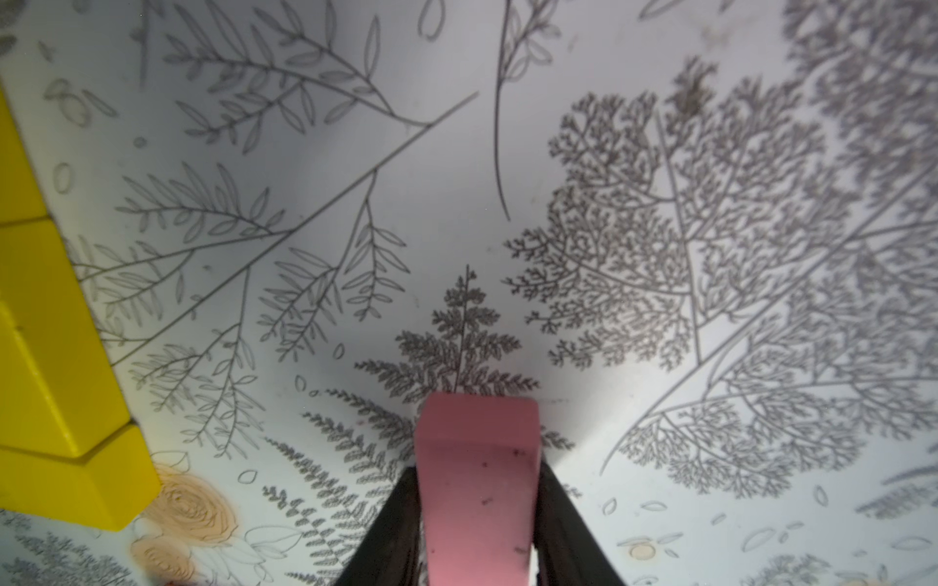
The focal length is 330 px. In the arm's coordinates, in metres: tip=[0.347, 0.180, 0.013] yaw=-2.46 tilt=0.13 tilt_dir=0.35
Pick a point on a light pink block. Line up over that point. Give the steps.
Light pink block: pixel (477, 444)
Going straight down, the gripper lands at: (475, 483)
Error right in the picture: about 0.002 m
Error up in the picture: about 0.022 m
Picture right, in the arm's axes = (cos(yaw), sin(yaw)) = (cos(-2.46), sin(-2.46)) = (-0.777, -0.630)
Picture up, in the arm's axes = (-sin(yaw), cos(yaw)) = (0.630, -0.777)
Move = error right * picture right + error up * picture up = 0.002 * (-0.777, -0.630) + 0.022 * (0.630, -0.777) = (0.012, -0.018) m
Goal = tip + move = (0.347, 0.180) + (0.012, -0.018) = (0.359, 0.162) m
Distance to move = sqrt(0.012^2 + (-0.018)^2) = 0.022 m
Lined up to begin with (within 0.02 m)? 0.022 >= 0.02, so no
